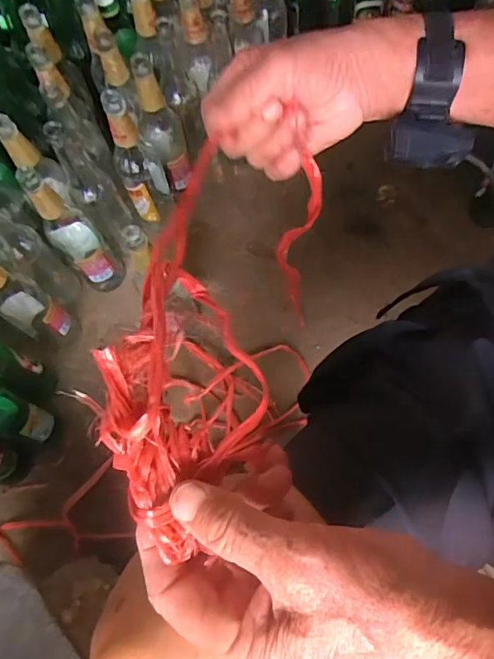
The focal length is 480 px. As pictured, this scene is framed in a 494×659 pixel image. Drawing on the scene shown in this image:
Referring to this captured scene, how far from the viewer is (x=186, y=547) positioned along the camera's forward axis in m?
0.21

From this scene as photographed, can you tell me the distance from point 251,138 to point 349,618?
34.3 cm

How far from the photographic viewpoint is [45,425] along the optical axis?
2.500 ft

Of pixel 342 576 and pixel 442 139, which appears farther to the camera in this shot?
pixel 442 139

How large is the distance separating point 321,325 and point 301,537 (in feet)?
2.20

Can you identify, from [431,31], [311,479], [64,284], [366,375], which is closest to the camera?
[311,479]

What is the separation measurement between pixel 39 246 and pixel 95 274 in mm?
94

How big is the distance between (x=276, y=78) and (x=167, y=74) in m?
0.58

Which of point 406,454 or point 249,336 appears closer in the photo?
point 406,454

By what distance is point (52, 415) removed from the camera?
0.79 meters

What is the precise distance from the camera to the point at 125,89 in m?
0.83

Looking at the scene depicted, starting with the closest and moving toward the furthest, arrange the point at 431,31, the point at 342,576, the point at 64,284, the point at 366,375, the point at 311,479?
the point at 342,576, the point at 311,479, the point at 366,375, the point at 431,31, the point at 64,284

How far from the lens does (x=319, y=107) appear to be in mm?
395

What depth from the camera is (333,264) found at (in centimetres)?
86.9

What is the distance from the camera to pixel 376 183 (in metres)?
0.93

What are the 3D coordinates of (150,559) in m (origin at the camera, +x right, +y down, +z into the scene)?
(-0.044, 0.106, 0.211)

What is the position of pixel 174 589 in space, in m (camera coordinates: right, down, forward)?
(-0.032, 0.116, 0.203)

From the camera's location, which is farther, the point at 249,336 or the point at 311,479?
the point at 249,336

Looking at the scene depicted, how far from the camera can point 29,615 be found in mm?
488

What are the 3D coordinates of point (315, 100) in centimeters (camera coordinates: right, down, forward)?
(5.6, -17.2, 38.9)

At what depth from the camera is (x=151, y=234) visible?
37.41 inches

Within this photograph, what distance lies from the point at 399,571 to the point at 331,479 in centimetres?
10.1

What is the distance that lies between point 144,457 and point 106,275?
677mm
